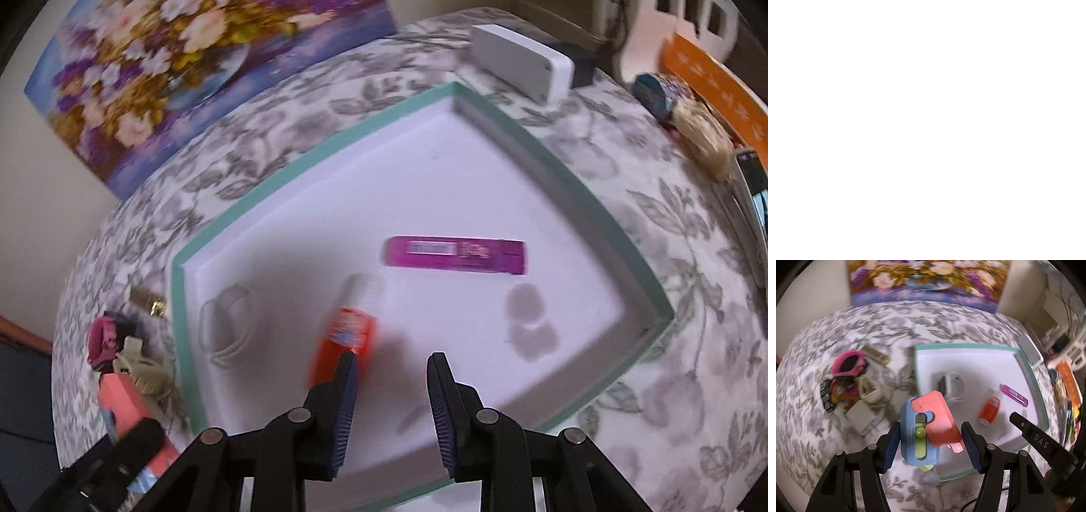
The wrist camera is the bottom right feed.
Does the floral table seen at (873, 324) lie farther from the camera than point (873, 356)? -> Yes
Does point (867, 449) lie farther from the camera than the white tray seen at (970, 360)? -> No
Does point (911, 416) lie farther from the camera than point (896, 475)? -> No
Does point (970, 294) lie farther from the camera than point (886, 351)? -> Yes
